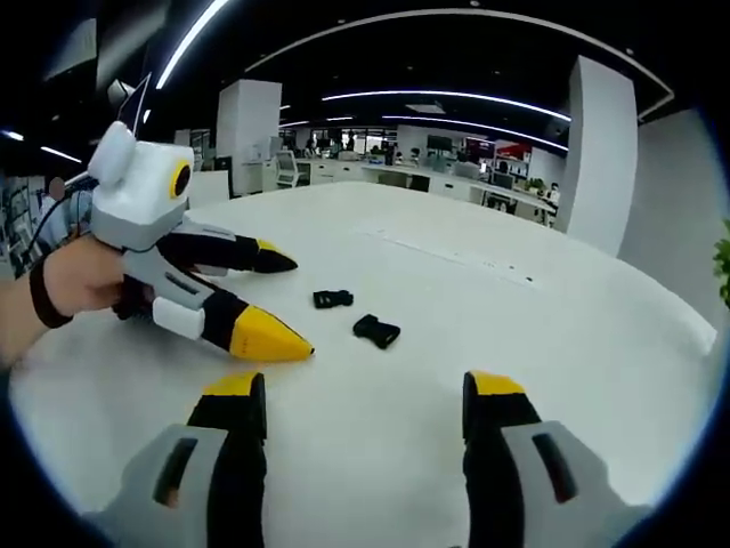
- What's the distance to point (487,327) from the camera position (centimeters)? Tell me briefly.
- Approximately 18.5 cm.
- What's the distance to point (267,371) from the camera position (centimeters)? Tell me briefly.
- Approximately 13.2 cm.
- What's the distance to point (519,268) from the camera position (centimeters)? Tell me briefly.
- Approximately 30.7 cm.
- What's the distance to point (358,119) from the camera position (centimeters)? Tell me briefly.
- Approximately 467.9 cm.
- What's the distance to point (508,449) from the camera position (centimeters)? Tell me briefly.
- Approximately 4.8 cm.
- What's the distance to point (322,234) from the camera position (centimeters)? Tell me briefly.
- Approximately 36.5 cm.
- Looking at this photo, what's the depth of point (461,104) (centimeters)? Tell me briefly.
- Roughly 382.8 cm.
- Roughly how far is point (461,104) from point (487,327) in the actual scene (centimeters)? Tell me briefly.
- Best guess: 545.8 cm.
